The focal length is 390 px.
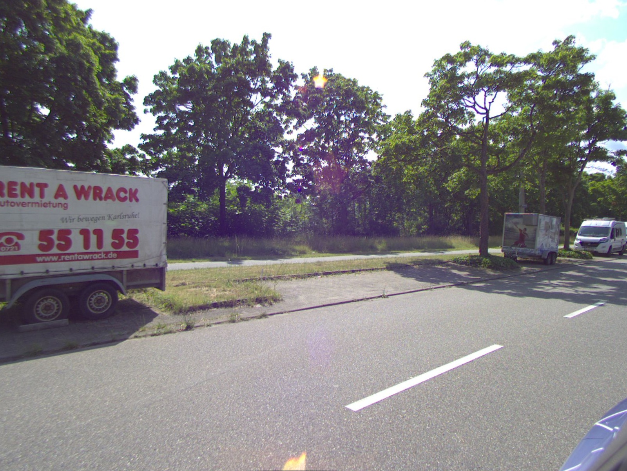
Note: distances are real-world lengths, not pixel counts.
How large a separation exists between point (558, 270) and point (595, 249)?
14003mm

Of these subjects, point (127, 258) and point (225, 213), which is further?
point (225, 213)

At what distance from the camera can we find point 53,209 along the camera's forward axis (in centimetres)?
572

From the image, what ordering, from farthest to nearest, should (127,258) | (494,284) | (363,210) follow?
(363,210), (494,284), (127,258)

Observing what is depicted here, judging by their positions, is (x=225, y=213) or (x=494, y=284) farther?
(x=225, y=213)

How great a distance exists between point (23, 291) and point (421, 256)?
623 inches

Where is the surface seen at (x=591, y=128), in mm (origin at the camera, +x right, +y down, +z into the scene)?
(16298, -6046, 23595)

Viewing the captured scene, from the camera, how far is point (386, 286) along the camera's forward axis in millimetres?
10765

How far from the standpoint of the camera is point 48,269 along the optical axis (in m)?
5.76

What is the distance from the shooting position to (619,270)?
1709 cm

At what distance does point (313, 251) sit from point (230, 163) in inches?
349

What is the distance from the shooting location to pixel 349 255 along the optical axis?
1832cm

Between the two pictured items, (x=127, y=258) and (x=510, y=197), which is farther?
(x=510, y=197)

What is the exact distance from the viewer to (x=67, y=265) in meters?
5.93

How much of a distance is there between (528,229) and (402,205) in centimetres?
1476

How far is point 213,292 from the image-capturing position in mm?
8368

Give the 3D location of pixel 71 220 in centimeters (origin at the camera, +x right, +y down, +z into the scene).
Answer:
(-379, -22, 592)

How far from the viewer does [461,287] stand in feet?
36.6

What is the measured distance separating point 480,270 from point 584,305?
6.95 m

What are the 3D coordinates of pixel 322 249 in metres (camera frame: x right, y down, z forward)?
(0.45, 0.71, 20.17)

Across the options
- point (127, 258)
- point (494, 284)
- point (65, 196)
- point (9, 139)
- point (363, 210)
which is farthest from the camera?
point (363, 210)

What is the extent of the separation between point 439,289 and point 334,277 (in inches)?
118

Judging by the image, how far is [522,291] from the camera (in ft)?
34.7
